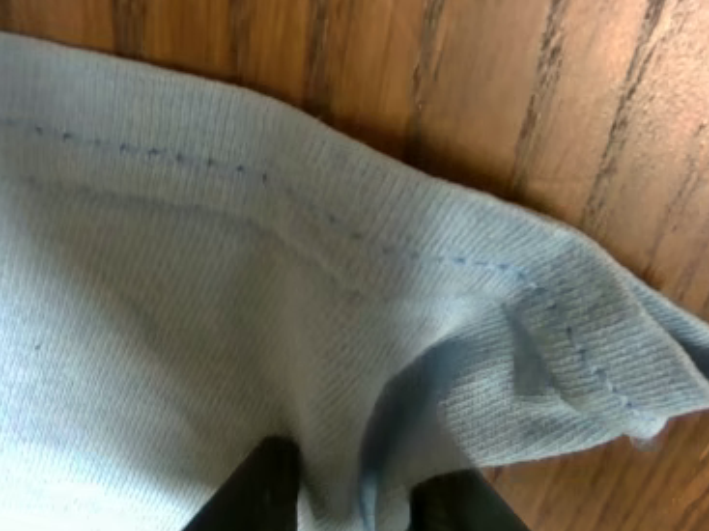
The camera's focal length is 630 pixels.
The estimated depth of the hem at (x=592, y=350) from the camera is 7.9 centimetres.
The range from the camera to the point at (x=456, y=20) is 6.2 centimetres.
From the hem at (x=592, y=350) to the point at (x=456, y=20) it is 4.4 centimetres.
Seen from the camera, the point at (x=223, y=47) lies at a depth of 6.4 centimetres.
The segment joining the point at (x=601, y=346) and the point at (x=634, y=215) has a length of 1.7 centimetres.
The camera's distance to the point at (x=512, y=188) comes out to 7.3 centimetres.
